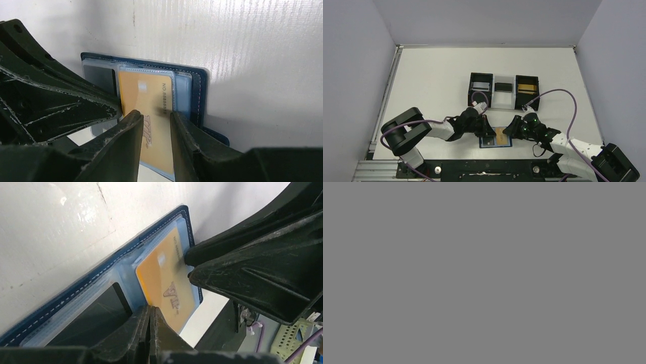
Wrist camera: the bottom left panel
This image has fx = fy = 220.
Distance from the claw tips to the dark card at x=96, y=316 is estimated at 0.037 m.
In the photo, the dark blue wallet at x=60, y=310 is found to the left of the gripper.
